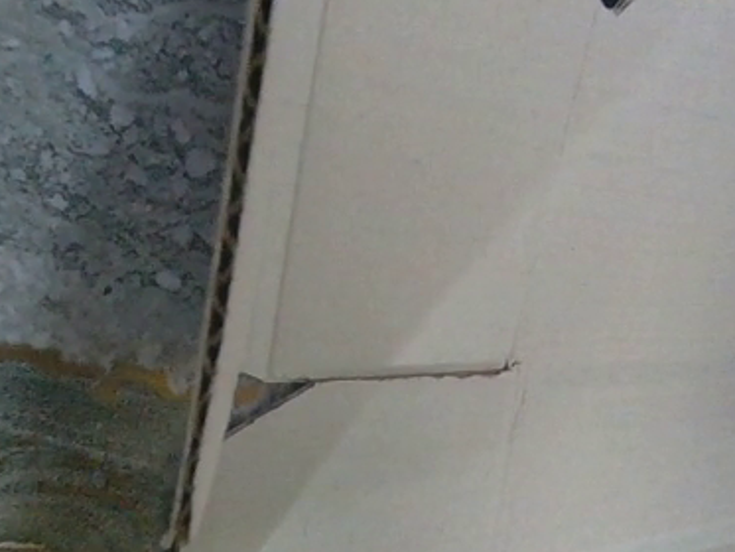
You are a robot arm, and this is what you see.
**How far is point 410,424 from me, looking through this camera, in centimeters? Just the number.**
10.8

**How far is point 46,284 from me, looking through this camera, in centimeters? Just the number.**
8.0

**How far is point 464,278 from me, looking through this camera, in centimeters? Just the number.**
10.9

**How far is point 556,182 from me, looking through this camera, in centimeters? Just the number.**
11.5

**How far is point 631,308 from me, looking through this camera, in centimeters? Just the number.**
12.8

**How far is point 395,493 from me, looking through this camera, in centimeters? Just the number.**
10.8

